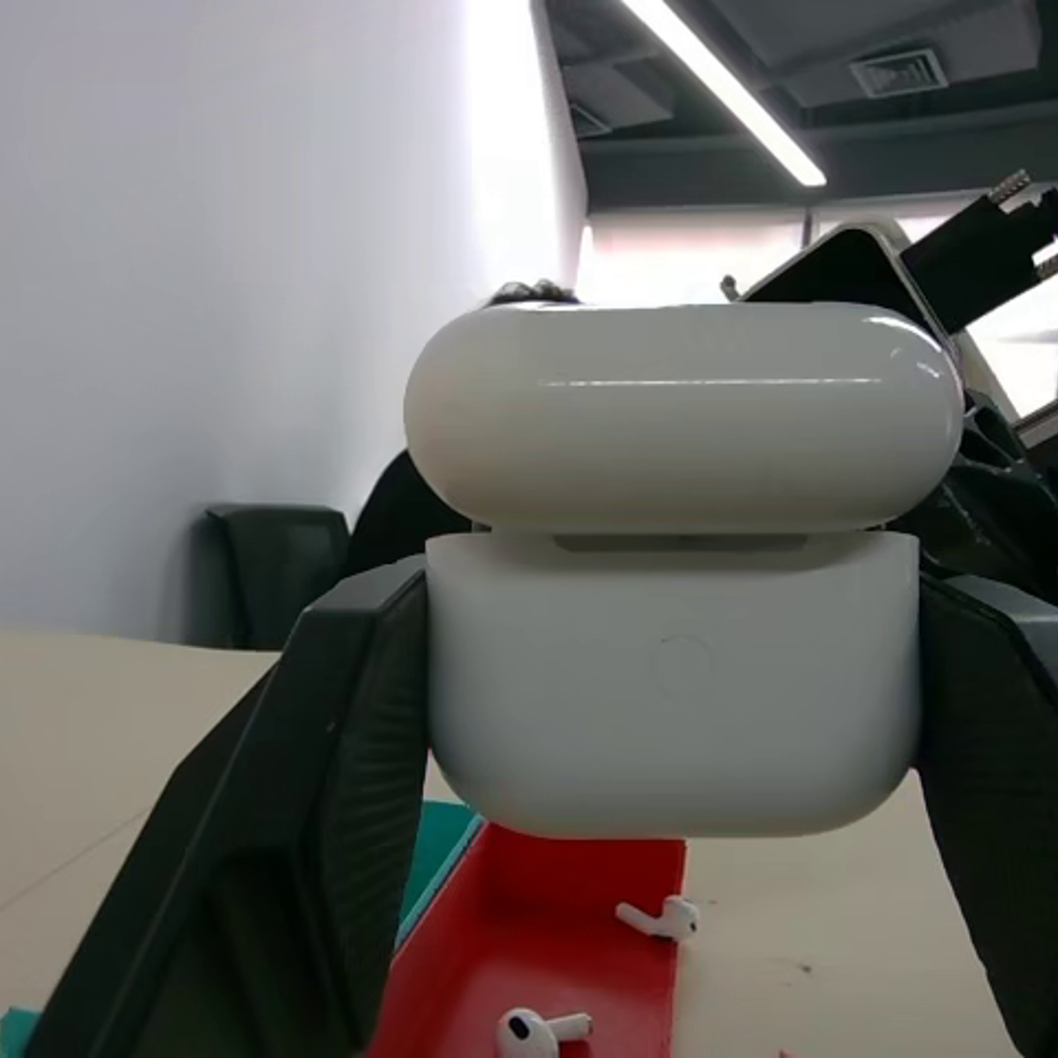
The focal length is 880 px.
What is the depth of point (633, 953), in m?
0.333
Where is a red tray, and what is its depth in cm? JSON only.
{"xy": [483, 959], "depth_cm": 32.1}
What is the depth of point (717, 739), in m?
0.086
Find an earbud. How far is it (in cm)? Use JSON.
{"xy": [679, 920], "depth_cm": 33.3}
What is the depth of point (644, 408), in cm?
7.8
